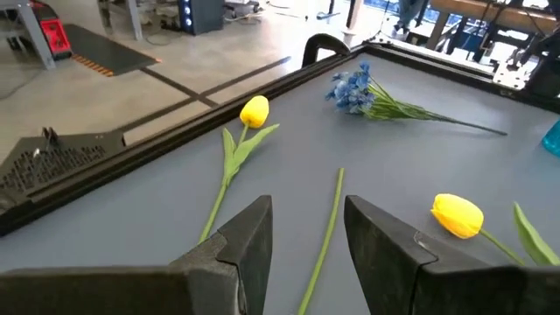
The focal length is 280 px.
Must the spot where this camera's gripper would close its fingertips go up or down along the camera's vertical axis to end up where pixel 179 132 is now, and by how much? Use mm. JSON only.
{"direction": "up", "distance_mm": 52}

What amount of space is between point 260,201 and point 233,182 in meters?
0.21

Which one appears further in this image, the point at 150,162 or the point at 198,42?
the point at 198,42

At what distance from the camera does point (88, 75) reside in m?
2.24

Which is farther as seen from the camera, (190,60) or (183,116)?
(190,60)

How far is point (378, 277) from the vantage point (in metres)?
0.08

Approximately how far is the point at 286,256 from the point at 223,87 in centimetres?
211.7

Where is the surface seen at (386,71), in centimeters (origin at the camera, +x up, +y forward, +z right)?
(19.0, 60.4, 22.1)

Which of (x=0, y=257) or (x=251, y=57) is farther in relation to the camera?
(x=251, y=57)

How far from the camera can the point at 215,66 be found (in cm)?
250.9

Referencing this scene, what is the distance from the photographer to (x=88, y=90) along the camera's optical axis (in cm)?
207.6

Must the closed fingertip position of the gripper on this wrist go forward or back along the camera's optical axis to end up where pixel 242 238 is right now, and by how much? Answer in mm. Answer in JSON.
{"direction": "back", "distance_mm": 39}

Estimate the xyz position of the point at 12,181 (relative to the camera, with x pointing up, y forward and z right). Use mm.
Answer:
(-48, 633, -610)

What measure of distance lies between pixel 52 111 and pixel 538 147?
2.41 metres

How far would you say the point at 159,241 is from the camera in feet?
0.80

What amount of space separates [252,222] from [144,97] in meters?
2.24

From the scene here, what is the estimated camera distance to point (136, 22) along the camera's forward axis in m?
2.75

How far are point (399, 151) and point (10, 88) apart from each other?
273.5cm

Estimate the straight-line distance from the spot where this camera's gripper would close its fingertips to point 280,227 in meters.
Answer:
0.17

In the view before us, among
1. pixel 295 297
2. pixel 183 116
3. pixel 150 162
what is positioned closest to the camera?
pixel 295 297

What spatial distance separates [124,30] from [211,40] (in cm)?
95.5

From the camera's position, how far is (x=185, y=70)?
2398 mm

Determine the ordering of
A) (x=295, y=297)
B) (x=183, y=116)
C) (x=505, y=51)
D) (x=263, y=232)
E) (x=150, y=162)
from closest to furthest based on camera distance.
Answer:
(x=263, y=232), (x=295, y=297), (x=150, y=162), (x=183, y=116), (x=505, y=51)

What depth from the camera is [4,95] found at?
1954 mm

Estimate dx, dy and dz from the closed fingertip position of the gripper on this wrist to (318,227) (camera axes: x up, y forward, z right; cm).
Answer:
(-4.6, 16.3, 2.5)

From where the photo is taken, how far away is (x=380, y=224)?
78 millimetres

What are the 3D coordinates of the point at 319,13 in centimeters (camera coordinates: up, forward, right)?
(213.2, 409.9, 53.7)
